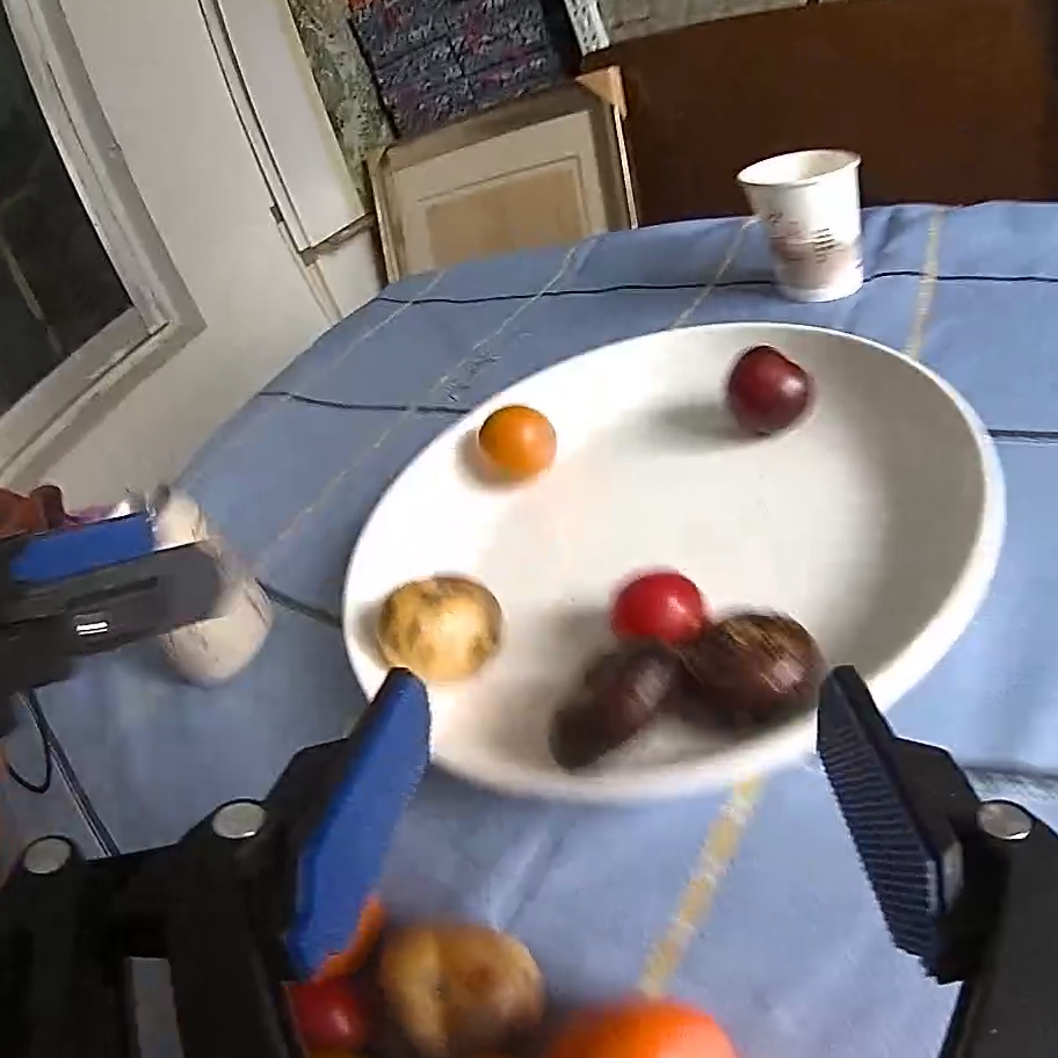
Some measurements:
Q: A robot computes the horizontal offset from the orange tomato at (x=515, y=439) to the dark red plum in image pixels, with x increasing rightward. Is that offset negative or positive?
A: positive
Q: Placing a thin print of this photo face up on a lightbox and looking down, which side would the paper cup appear on: right or left?
A: right
Q: Is it untrue that the tan fruit at (x=437, y=627) is not right of the paper cup?
A: no
Q: Suppose a bug flipped the camera feed horizontally. Would the dark red plum then show up to the right or left of the tan fruit at (x=437, y=627)?
A: left
Q: To get the tan fruit at (x=437, y=627) sharp after focusing on the paper cup, would the focus have to move farther out?
A: no
